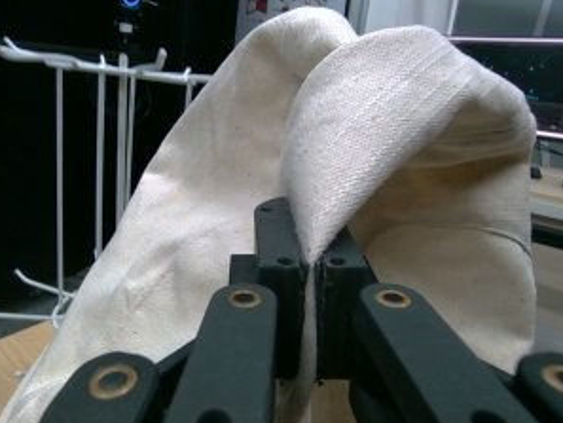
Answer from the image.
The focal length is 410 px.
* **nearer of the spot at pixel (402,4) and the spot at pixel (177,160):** the spot at pixel (177,160)
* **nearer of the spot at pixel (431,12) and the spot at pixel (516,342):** the spot at pixel (516,342)
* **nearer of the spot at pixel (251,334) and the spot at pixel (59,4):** the spot at pixel (251,334)
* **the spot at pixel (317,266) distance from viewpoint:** 0.087 m
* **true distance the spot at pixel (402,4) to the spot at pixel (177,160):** 1.615 m
